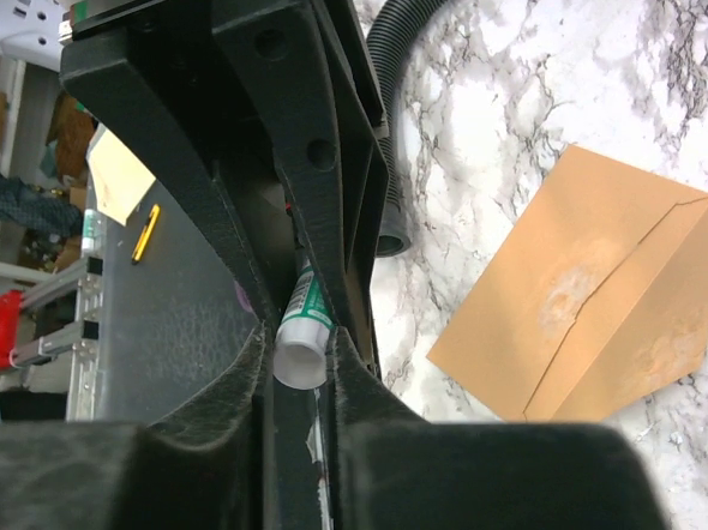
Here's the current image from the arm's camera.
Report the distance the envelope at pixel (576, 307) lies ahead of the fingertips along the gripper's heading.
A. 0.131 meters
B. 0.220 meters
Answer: A.
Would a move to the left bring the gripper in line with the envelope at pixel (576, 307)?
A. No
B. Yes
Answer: A.
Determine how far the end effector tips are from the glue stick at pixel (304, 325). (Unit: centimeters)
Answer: 0.4 centimeters.
